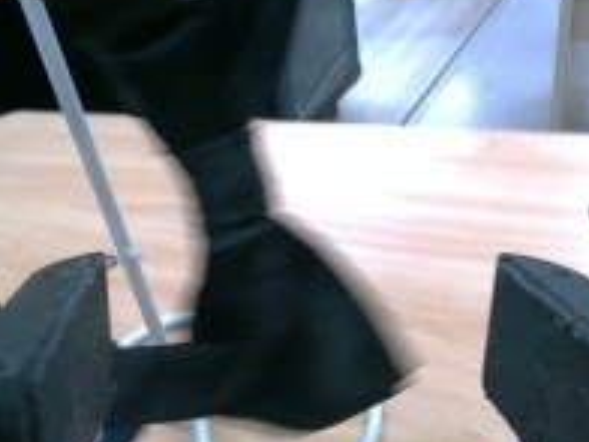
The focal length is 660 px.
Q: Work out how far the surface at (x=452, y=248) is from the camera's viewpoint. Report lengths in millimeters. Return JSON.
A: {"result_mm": 339}
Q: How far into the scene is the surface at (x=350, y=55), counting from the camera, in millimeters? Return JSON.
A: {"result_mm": 2092}
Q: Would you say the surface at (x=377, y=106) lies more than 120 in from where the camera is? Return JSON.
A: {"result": false}
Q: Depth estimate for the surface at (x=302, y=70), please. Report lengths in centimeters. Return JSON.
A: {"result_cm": 175.1}
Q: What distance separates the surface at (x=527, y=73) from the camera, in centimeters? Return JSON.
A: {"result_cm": 211.1}
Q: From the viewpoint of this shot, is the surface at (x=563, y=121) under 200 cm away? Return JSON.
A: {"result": true}
